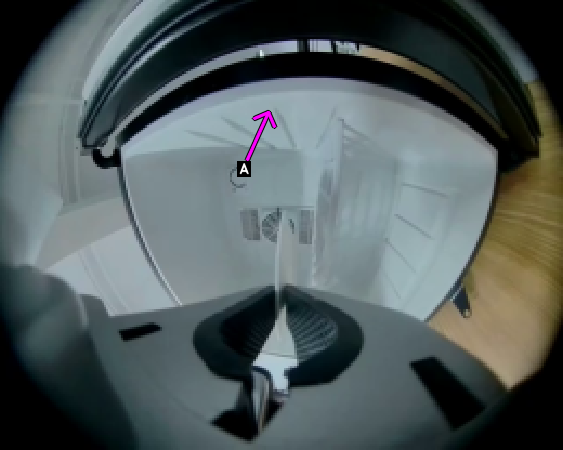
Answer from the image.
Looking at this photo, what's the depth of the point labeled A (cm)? 7.8
